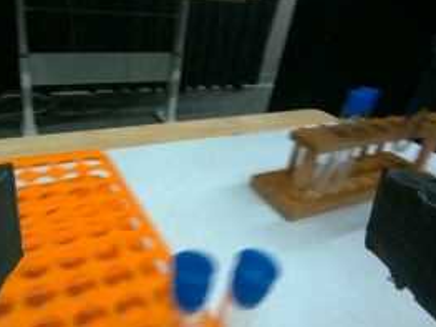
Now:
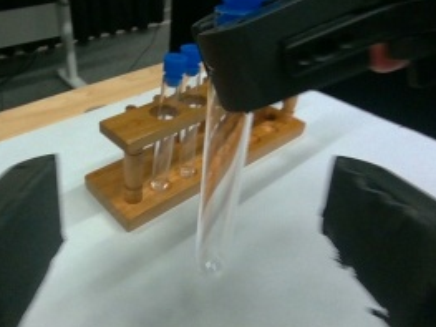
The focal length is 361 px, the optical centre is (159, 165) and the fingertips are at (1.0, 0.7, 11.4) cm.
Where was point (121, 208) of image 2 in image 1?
[286, 202]
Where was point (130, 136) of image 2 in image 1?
[322, 143]
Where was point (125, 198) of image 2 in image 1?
[289, 196]
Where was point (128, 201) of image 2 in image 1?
[292, 199]
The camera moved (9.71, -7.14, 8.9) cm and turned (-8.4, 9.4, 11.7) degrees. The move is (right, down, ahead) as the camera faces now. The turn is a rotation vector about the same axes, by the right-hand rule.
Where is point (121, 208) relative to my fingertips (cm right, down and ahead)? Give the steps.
In image 1: (286, 202)
Lens distortion: small
Without the rotation = (286, 202) rotated by (8.4, -9.4, -11.7) degrees = (222, 129)
Parallax in x = 222 - 121 = 101 px
Pixels from centre = 222 - 159 = 63 px
Depth = (focal length · move right - pixels from centre · move ahead) / parallax = (361 · 9.71 - 63 · 8.9) / 101 = (3505.31 - 560.7) / 101 = 2944.61 / 101 = 29.2 cm
Right of the camera = (x - centre x) · depth / focal length = (121 - 159) · 29.2 / 361 = -3.1 cm
Down from the camera = (y - centre y) · depth / focal length = (208 - 165) · 29.2 / 361 = 3.5 cm
Offset = (right, down, depth) - fingertips = (-3.1, 3.5, 29.2) - (1.0, 0.7, 11.4) = (-4.1, 2.8, 17.8) cm
Between the fingers? no
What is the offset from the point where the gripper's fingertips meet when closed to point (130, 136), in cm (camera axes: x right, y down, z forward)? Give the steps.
In image 1: (322, 143)
Lens distortion: small
Without the rotation = (322, 143) rotated by (8.4, -9.4, -11.7) degrees = (246, 66)
Parallax in x = 246 - 130 = 116 px
Pixels from centre = 246 - 159 = 87 px
Depth = (focal length · move right - pixels from centre · move ahead) / parallax = (361 · 9.71 - 87 · 8.9) / 116 = (3505.31 - 774.3) / 116 = 2731.01 / 116 = 23.5 cm
Right of the camera = (x - centre x) · depth / focal length = (130 - 159) · 23.5 / 361 = -1.9 cm
Down from the camera = (y - centre y) · depth / focal length = (136 - 165) · 23.5 / 361 = -1.9 cm
Offset = (right, down, depth) - fingertips = (-1.9, -1.9, 23.5) - (1.0, 0.7, 11.4) = (-2.9, -2.6, 12.1) cm
Between the fingers? no
